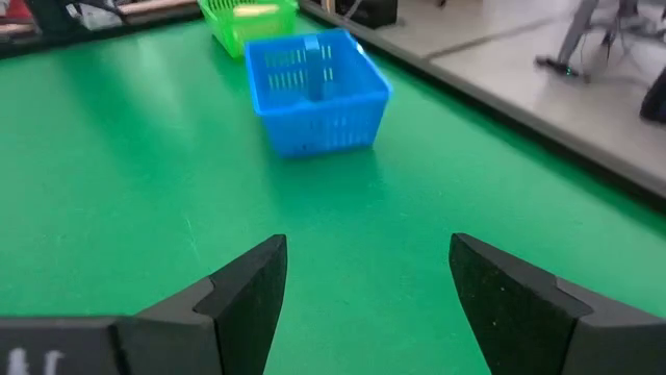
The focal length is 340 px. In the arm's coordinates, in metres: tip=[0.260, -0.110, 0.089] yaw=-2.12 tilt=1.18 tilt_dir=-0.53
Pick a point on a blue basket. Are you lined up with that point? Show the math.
Blue basket: pixel (317, 82)
Going straight down, the gripper lands at: (363, 361)
Offset right in the image ~ -0.030 m
Offset up in the image ~ 0.264 m
Image right, in the arm's axes = (cos(yaw), sin(yaw)) = (cos(-2.12), sin(-2.12)) = (-0.522, -0.853)
Image up, in the arm's axes = (-sin(yaw), cos(yaw)) = (0.853, -0.522)
Move = offset right * image right + offset up * image up = -0.030 * (-0.522, -0.853) + 0.264 * (0.853, -0.522) = (0.241, -0.112) m
Target = tip + move = (0.260, -0.110) + (0.241, -0.112) = (0.501, -0.222) m
Length of the move = sqrt(0.241**2 + (-0.112)**2) = 0.266 m
Lined up (within 0.02 m)? 0.266 >= 0.02, so no
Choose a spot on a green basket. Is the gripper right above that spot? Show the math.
Green basket: pixel (236, 30)
Going straight down, the gripper lands at: (363, 361)
Offset right in the image ~ -0.136 m
Offset up in the image ~ 0.383 m
Image right, in the arm's axes = (cos(yaw), sin(yaw)) = (cos(-2.12), sin(-2.12)) = (-0.522, -0.853)
Image up, in the arm's axes = (-sin(yaw), cos(yaw)) = (0.853, -0.522)
Move = offset right * image right + offset up * image up = -0.136 * (-0.522, -0.853) + 0.383 * (0.853, -0.522) = (0.398, -0.084) m
Target = tip + move = (0.260, -0.110) + (0.398, -0.084) = (0.658, -0.194) m
Length of the move = sqrt(0.398**2 + (-0.084)**2) = 0.407 m
Lined up (within 0.02 m)? 0.407 >= 0.02, so no
